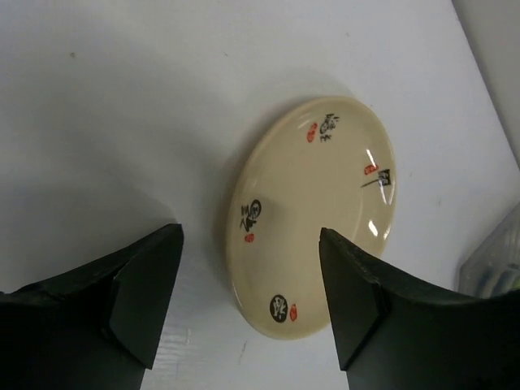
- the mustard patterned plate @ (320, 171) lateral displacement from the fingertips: Right: 44 mm
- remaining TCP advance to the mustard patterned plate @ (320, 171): 60 mm
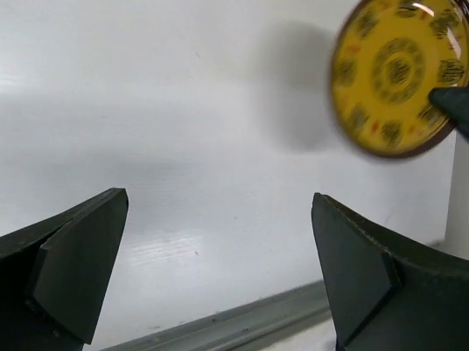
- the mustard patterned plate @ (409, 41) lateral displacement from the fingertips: Right: 151 mm
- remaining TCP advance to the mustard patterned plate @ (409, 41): 174 mm
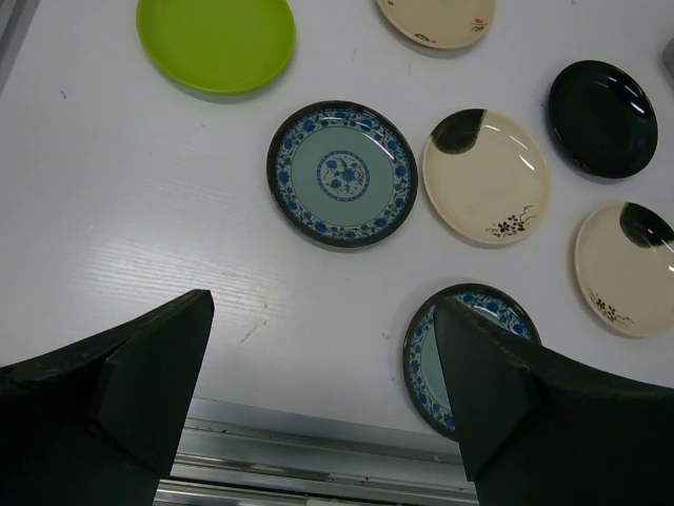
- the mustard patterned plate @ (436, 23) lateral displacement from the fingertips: Right: 117 mm
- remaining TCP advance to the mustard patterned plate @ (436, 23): 426 mm
